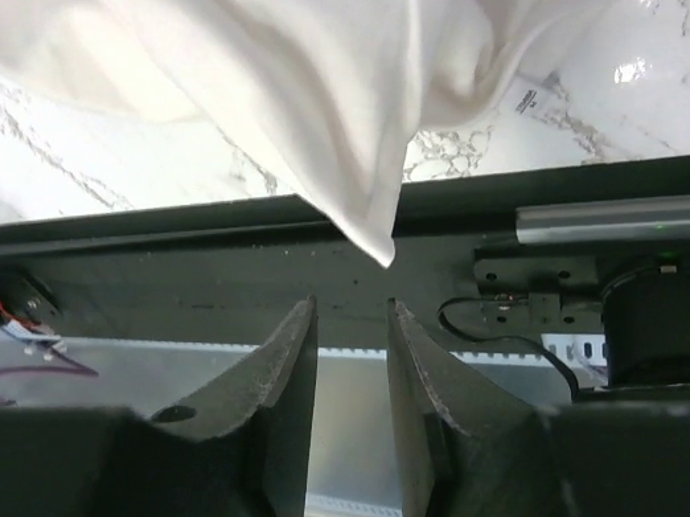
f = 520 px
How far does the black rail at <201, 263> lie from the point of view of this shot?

Roughly 39.2 cm from the viewpoint.

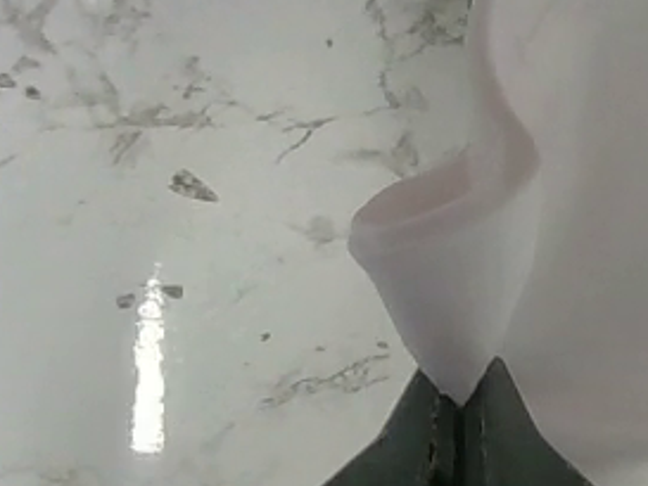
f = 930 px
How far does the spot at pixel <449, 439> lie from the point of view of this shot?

Roughly 10.6 cm from the viewpoint.

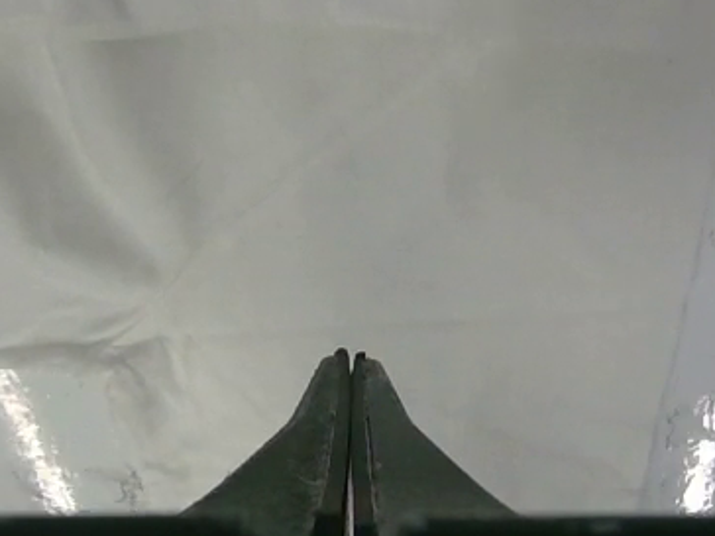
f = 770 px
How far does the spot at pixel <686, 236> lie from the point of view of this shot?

Roughly 20.6 cm from the viewpoint.

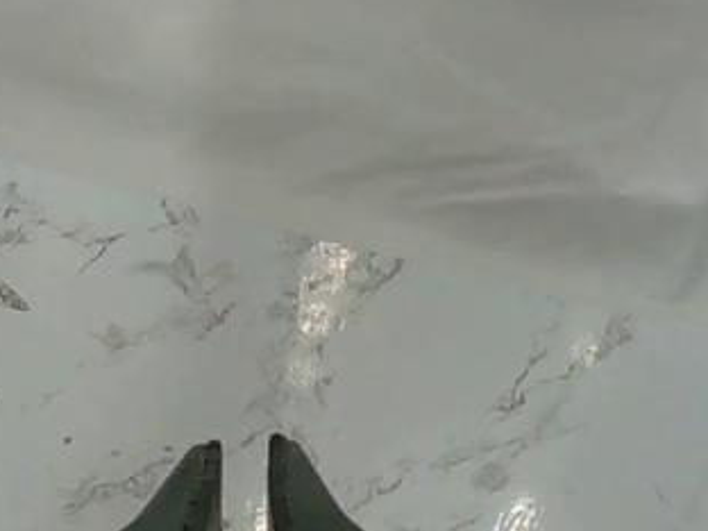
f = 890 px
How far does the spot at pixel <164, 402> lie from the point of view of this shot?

Roughly 25.9 cm from the viewpoint.

